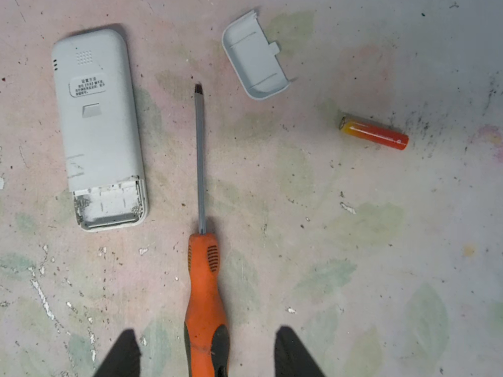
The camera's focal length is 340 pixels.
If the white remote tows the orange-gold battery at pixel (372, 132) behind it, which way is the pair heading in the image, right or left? left
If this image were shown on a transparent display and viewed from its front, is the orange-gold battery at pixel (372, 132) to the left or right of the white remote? right
